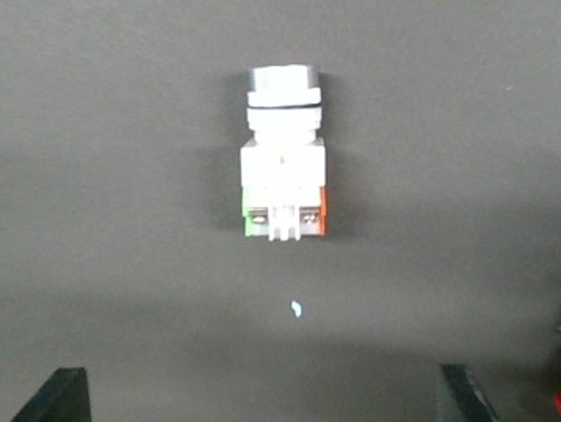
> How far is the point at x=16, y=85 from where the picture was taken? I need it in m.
0.25 meters.
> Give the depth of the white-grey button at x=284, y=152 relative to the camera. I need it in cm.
22 centimeters.
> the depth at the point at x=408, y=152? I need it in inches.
10 inches.
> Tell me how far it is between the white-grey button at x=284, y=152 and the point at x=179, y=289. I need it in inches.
3 inches.
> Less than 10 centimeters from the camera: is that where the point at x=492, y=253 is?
Nope.
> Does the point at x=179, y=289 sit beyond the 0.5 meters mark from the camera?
Nope.
